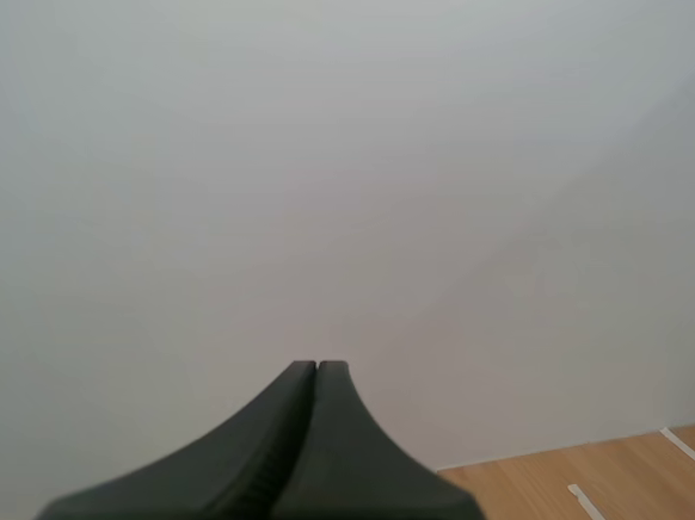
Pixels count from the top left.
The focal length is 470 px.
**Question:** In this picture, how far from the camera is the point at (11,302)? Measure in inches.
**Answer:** ~16.4 inches

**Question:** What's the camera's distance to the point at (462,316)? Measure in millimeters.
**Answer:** ~482 millimeters

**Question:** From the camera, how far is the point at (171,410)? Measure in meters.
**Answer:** ~0.472 meters

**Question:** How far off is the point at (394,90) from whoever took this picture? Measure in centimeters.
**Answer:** ~40.2 centimeters

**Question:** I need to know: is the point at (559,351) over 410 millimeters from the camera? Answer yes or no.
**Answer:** Yes

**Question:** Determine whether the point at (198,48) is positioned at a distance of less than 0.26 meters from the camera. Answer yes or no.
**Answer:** No

